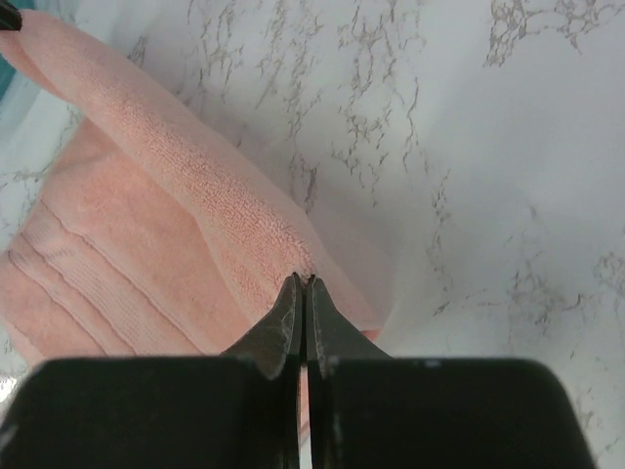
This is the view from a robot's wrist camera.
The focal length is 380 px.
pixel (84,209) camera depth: 35.9 centimeters.
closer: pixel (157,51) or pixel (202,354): Pixel (202,354).
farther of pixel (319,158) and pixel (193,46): Pixel (193,46).
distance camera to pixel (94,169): 35.7 centimeters.
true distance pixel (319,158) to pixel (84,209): 23.3 centimeters.
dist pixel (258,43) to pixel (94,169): 19.2 centimeters.
